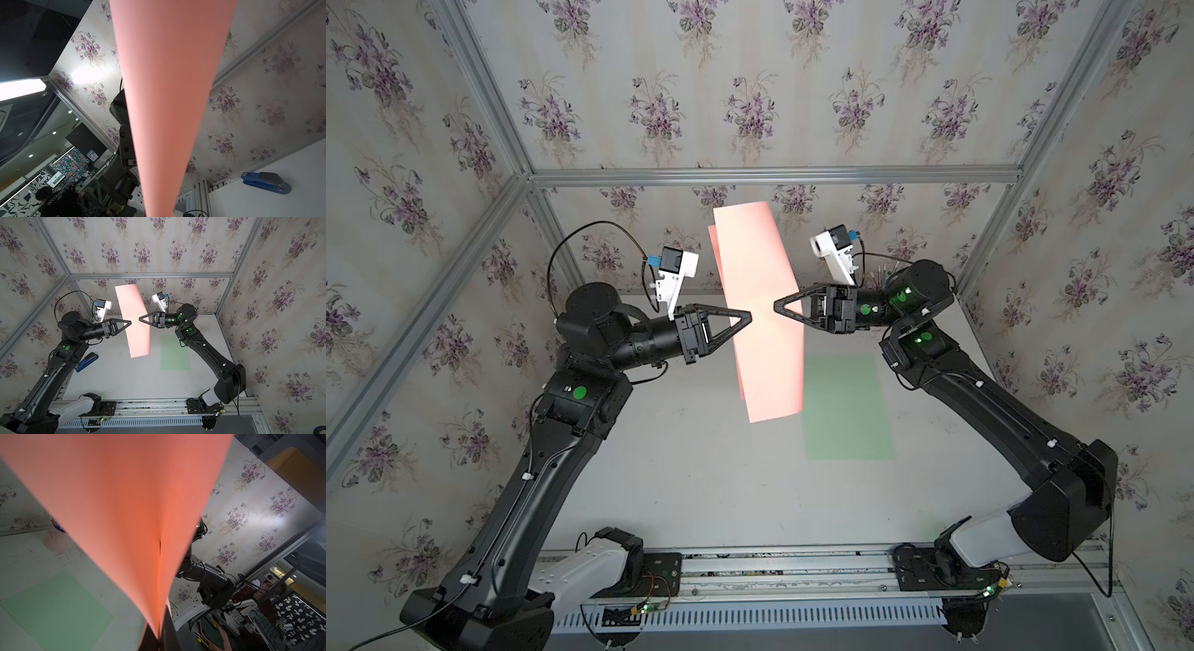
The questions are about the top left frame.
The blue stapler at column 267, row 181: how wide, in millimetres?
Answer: 65 mm
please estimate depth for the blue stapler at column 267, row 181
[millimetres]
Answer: 506 mm
